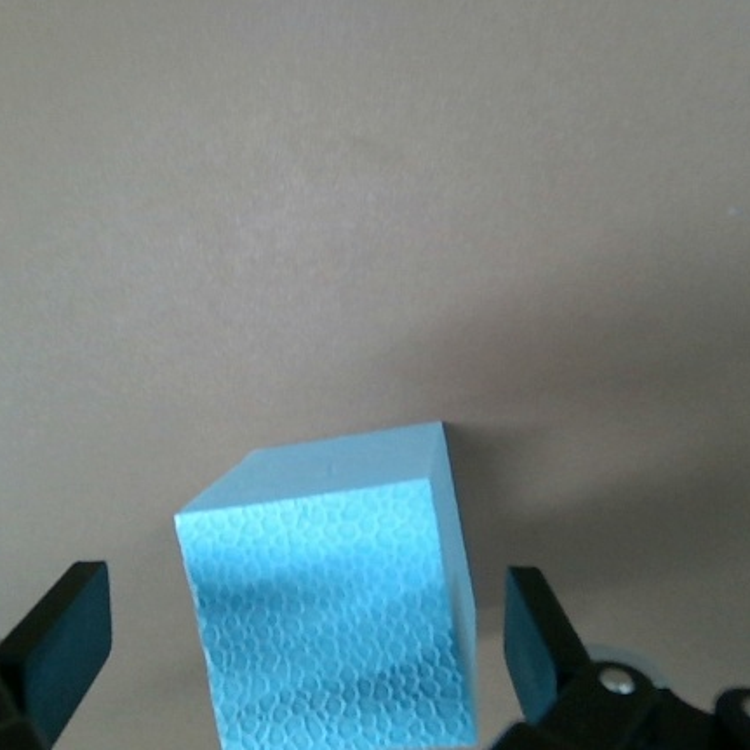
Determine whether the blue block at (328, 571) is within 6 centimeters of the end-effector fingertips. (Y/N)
Y
